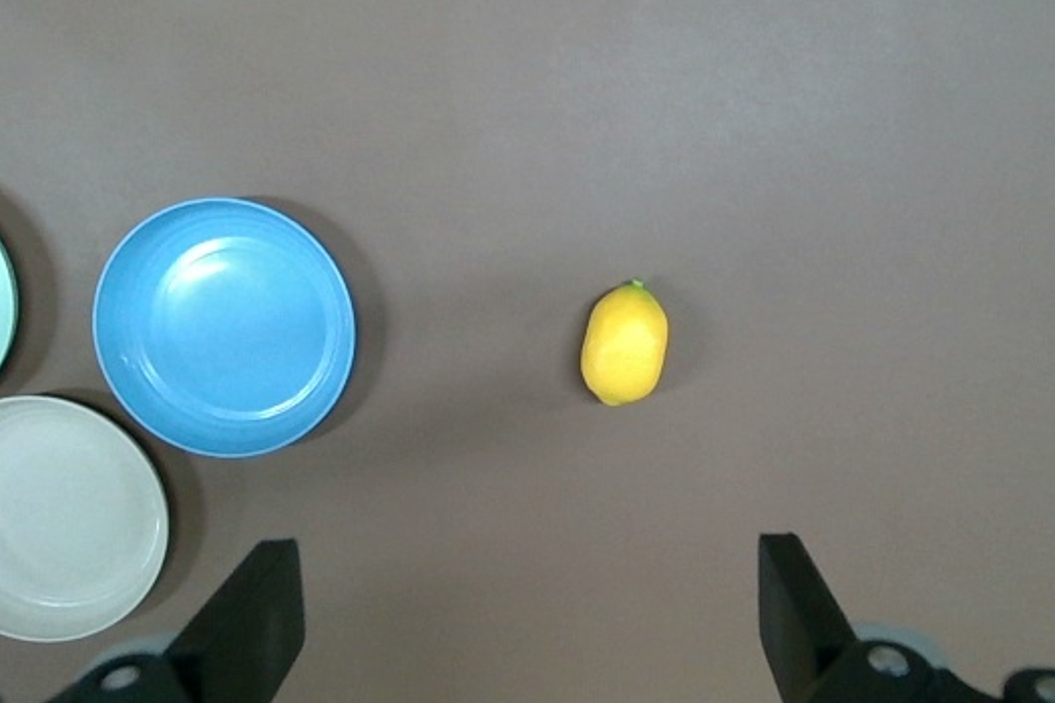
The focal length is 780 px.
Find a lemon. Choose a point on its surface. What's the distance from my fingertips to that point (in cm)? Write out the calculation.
Where the fingertips would meet: at (532, 547), depth: about 16.4 cm
Lemon: at (625, 342), depth: about 53.4 cm
Ahead = object depth - fingertip depth = 53.4 - 16.4 = 37.0 cm
Right of the fingertips: about 4.0 cm
Down from the fingertips: about -0.6 cm
Straight-line distance = sqrt(ahead^2 + right^2 + down^2) = sqrt(37.0^2 + 4.0^2 + (-0.6)^2) = 37.2 cm
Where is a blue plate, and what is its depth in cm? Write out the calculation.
Location: (224, 322)
Opposite edges: (93, 328), (354, 328)
Span in the image = 354 - 93 = 261 px
Physical span: about 19.5 cm
Depth = focal length * physical span / span in the image = 780 * 19.5 / 261 = 58.3 cm
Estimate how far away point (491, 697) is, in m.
0.638
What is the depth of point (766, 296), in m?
0.597
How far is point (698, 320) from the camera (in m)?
0.600
